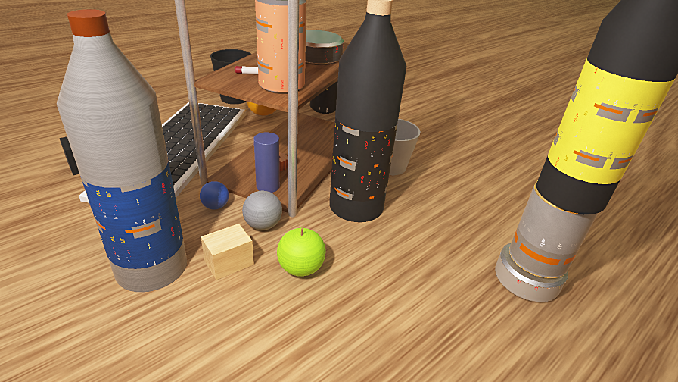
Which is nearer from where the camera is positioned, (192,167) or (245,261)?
(245,261)

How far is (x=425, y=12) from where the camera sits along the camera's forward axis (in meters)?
1.83

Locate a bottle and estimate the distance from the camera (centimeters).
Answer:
(366, 117), 55.8 centimeters

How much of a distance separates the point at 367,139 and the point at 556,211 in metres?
0.24

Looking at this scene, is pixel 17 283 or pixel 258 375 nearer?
pixel 258 375

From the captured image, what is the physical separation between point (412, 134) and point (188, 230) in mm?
414

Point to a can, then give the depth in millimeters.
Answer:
(548, 237), 504 millimeters

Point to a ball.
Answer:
(214,195)

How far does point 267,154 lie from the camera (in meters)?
0.65

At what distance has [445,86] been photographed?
3.760 feet

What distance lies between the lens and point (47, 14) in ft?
4.70

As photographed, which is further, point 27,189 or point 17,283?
point 27,189

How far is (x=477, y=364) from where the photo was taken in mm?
473

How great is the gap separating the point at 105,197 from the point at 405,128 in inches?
20.26

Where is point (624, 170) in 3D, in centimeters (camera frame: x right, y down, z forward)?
(29.5, -2.2, 44.5)

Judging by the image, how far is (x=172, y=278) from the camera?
0.54m

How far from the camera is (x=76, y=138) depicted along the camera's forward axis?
1.326 ft

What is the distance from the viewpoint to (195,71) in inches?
43.81

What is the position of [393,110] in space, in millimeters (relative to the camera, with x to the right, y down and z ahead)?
(71, -106, 565)

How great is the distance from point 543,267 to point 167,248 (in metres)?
0.45
